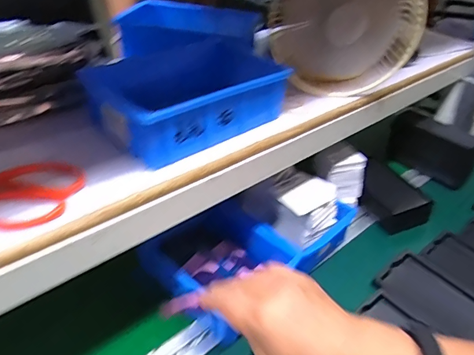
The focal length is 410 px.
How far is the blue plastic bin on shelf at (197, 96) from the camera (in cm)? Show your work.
Edge pixels: (92, 118), (291, 70)
Actual size ≈ 23.2 cm
Size in the image = √((291 - 92)² + (118 - 70)²) = 205 px
Depth = focal length · actual size / size in the image = 410 · 23.2 / 205 = 46.4 cm
